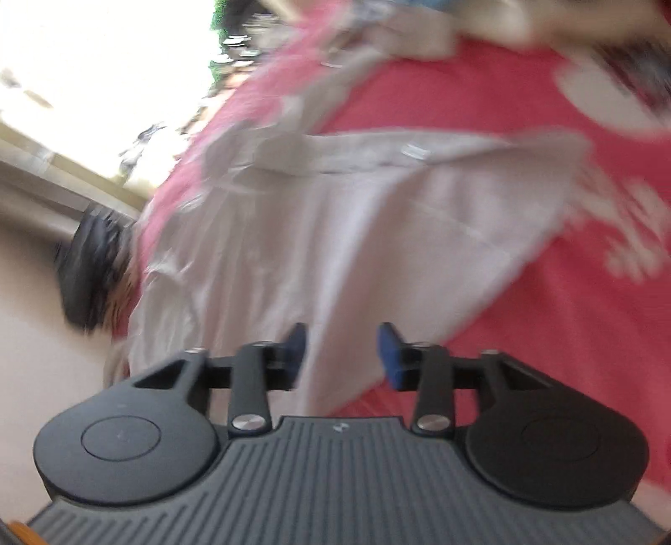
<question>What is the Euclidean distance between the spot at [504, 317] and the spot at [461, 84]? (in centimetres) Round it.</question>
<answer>23 cm or so.</answer>
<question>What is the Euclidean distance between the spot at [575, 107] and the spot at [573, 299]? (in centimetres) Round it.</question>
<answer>16 cm or so.</answer>
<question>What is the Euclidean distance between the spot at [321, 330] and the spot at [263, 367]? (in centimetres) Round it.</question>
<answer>14 cm or so.</answer>
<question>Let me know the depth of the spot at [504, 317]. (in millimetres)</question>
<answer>That's 162 mm.</answer>
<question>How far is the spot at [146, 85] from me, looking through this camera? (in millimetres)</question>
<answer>Somewhere near 2200 mm.</answer>
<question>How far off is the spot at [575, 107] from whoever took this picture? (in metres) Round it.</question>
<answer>Around 0.17 m.</answer>
